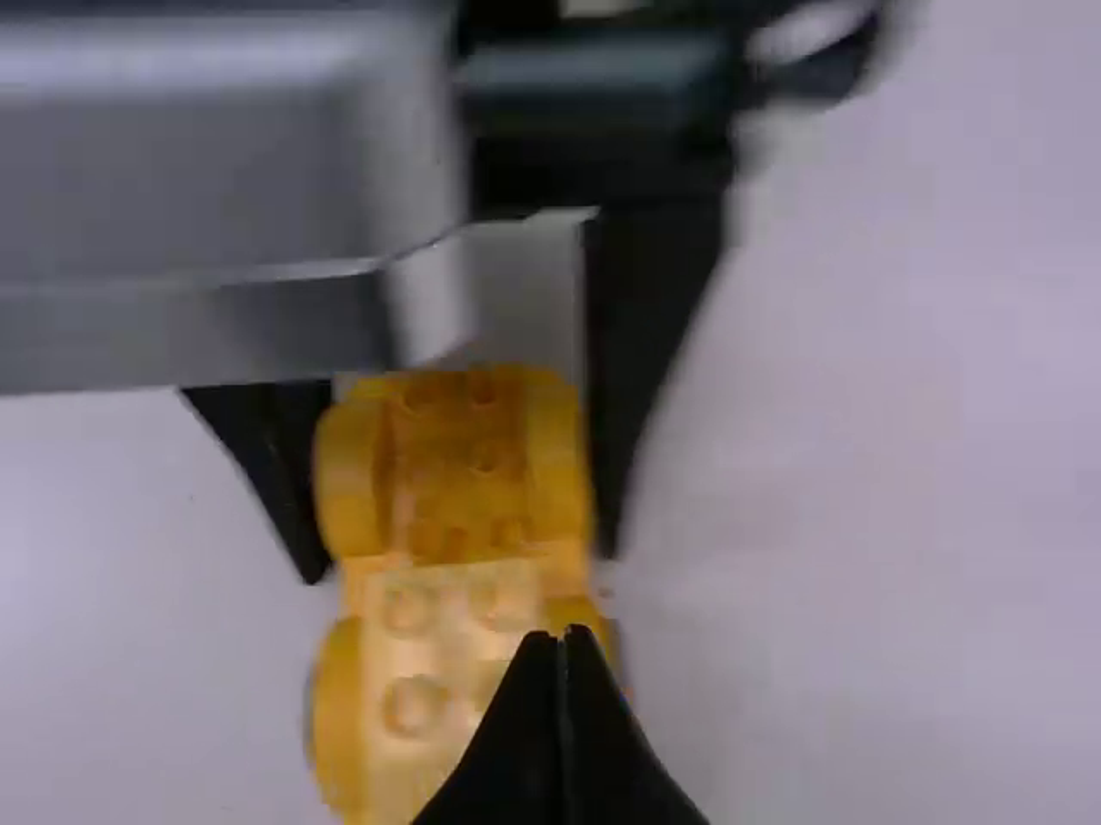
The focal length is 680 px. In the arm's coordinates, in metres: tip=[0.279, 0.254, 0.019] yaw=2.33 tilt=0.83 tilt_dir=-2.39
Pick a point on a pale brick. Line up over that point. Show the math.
Pale brick: at (422, 690)
Going straight down, the gripper lands at: (557, 667)
Gap right in the image ≈ -0.025 m
Gap up in the image ≈ -0.003 m
Image right, in the arm's axes = (cos(yaw), sin(yaw)) = (cos(2.33), sin(2.33)) = (-0.688, 0.725)
Image up, in the arm's axes = (-sin(yaw), cos(yaw)) = (-0.725, -0.688)
Move = gap right * image right + gap up * image up = -0.025 * (-0.688, 0.725) + (-0.003) * (-0.725, -0.688) = (0.019, -0.016) m
Goal = tip + move = (0.279, 0.254) + (0.019, -0.016) = (0.298, 0.238) m
Length of the move = sqrt(0.019^2 + (-0.016)^2) = 0.025 m
Lined up before moving (within 0.02 m)? 0.025 >= 0.02, so no
